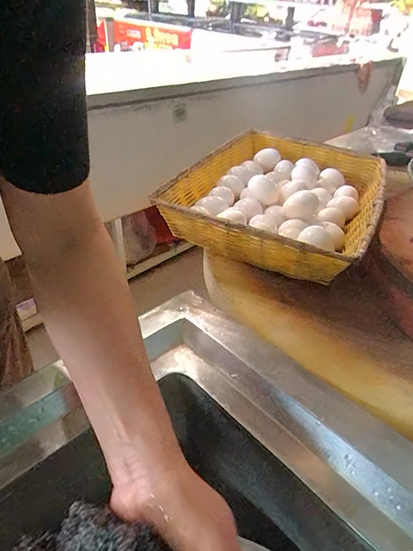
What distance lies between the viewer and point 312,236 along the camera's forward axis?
44.7 centimetres

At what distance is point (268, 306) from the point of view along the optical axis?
428 millimetres

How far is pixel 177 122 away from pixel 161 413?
1.356m

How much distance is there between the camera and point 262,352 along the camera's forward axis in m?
0.368

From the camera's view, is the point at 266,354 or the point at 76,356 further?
the point at 266,354

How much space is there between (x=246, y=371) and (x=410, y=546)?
0.172 meters

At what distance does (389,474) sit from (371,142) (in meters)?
1.573

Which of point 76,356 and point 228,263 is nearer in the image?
point 76,356

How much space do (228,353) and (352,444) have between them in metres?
0.135

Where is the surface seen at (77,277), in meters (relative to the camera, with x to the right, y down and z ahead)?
(-0.108, 0.002, 0.299)

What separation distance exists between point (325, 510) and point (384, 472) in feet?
0.175

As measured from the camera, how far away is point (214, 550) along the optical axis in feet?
0.670

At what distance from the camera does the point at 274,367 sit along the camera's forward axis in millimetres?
351

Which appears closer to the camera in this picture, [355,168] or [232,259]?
[232,259]

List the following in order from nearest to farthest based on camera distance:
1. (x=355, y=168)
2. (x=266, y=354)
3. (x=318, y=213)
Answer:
(x=266, y=354)
(x=318, y=213)
(x=355, y=168)

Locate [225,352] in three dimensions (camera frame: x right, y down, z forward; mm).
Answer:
(19, 79, 366)

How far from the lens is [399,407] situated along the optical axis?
32.5cm

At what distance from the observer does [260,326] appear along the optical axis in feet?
1.336

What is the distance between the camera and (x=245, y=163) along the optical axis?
694 millimetres

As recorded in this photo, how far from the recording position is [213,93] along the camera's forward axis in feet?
4.683

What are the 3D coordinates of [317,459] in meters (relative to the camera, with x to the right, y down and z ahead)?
(0.091, 0.150, 0.289)

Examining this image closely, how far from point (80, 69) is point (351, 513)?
0.378m

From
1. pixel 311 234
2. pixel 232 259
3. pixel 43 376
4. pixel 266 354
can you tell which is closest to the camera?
pixel 43 376
